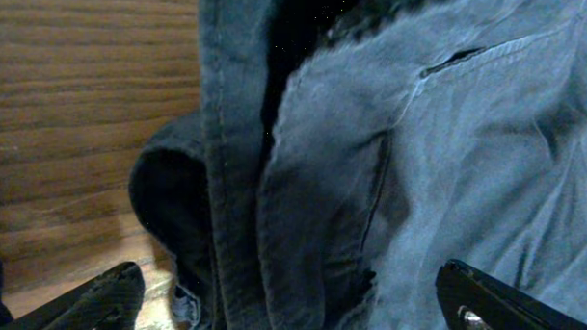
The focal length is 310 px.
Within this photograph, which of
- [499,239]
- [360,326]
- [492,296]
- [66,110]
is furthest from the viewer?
[499,239]

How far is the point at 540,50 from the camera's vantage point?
218 millimetres

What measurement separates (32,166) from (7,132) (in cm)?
1.2

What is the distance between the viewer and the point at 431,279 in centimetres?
17.9

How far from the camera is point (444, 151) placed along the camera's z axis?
7.21 inches

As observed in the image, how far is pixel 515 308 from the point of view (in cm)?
6.7

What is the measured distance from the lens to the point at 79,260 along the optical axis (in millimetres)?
105

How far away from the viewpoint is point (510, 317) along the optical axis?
2.59 inches

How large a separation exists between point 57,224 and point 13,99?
4.2cm

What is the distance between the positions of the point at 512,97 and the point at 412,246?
0.13 meters

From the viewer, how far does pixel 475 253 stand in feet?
0.64

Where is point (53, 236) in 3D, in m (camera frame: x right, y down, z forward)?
(-0.079, 0.024, 0.102)

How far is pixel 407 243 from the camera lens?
0.560ft

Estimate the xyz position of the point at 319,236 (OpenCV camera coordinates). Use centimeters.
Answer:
(1.2, 3.3, 14.3)

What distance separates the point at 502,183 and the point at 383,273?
0.11 metres

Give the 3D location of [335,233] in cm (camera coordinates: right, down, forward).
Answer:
(2.0, 3.3, 15.0)

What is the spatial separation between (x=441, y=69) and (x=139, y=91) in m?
0.16

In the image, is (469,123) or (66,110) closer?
(66,110)

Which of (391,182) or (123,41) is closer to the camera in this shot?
(123,41)

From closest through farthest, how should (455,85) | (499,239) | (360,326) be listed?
(360,326) → (455,85) → (499,239)

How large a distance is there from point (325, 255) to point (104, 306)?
0.09m

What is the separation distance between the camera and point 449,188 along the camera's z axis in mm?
186

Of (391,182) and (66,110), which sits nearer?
(66,110)
